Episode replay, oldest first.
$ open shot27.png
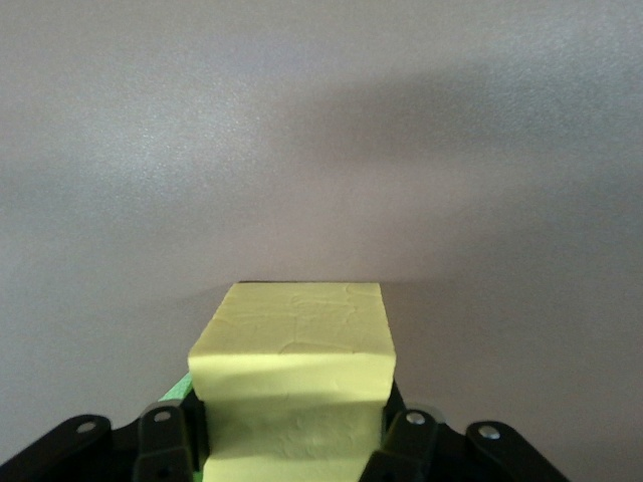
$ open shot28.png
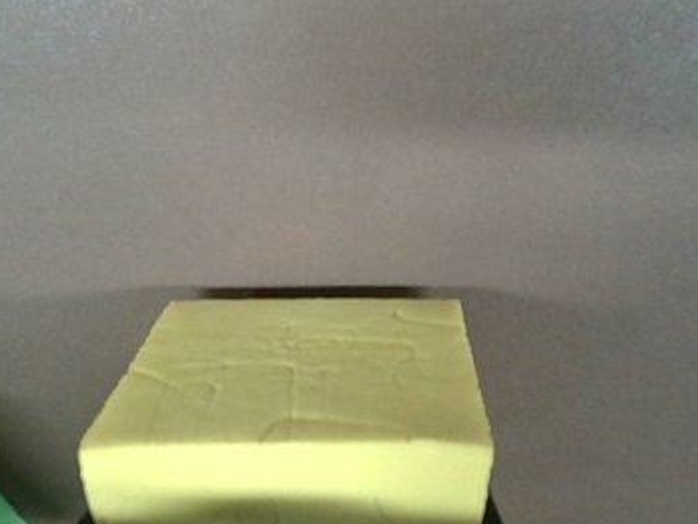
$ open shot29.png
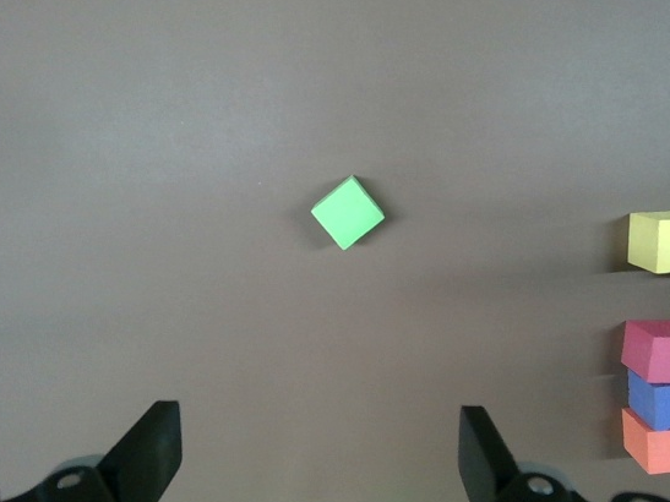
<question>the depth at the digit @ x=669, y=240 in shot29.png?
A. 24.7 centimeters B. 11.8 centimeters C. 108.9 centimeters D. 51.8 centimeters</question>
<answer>D</answer>
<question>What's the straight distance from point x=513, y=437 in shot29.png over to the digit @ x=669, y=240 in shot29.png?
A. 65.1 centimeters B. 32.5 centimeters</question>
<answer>B</answer>
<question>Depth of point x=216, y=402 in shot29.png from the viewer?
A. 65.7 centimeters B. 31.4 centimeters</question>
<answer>A</answer>
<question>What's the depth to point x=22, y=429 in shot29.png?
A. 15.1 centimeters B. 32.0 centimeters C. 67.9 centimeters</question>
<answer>C</answer>
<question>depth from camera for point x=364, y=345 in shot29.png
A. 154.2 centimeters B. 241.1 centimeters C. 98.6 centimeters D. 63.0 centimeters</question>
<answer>D</answer>
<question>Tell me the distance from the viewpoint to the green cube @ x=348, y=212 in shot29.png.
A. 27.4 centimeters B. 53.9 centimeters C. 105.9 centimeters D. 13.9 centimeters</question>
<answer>B</answer>
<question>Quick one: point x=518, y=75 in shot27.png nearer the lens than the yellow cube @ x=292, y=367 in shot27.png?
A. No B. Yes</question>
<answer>A</answer>
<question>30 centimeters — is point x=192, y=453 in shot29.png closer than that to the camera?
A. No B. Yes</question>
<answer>A</answer>
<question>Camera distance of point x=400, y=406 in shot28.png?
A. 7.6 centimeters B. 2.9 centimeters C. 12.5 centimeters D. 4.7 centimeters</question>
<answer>C</answer>
